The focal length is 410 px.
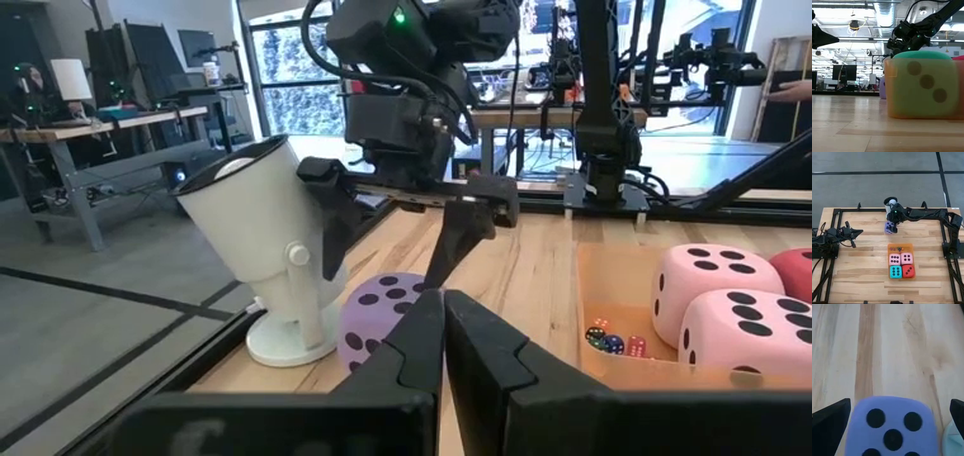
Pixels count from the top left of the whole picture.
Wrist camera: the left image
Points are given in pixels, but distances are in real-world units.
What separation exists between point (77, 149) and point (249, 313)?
3338 mm

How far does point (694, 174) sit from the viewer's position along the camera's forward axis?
290.0 centimetres

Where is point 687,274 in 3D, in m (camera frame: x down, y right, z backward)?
(0.035, 0.235, -0.342)

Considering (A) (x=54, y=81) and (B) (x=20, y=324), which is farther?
(A) (x=54, y=81)

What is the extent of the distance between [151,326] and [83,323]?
397 mm

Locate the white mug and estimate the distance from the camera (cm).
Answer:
(273, 240), 34.1 cm

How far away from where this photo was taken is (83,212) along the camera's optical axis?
2822 mm

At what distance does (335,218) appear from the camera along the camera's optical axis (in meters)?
0.334

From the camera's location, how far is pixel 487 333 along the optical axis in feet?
0.258

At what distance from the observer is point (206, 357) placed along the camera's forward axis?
0.389 m

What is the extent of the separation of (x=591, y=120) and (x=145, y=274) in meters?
2.699

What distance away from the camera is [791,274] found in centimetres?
33.9

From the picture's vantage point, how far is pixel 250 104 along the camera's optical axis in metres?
5.077

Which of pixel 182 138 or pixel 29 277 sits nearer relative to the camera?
pixel 29 277

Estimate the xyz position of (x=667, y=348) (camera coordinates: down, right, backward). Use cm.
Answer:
(10.5, 23.3, -36.5)

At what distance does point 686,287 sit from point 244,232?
367 millimetres

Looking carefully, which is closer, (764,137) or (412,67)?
(412,67)

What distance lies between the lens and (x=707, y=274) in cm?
33.5
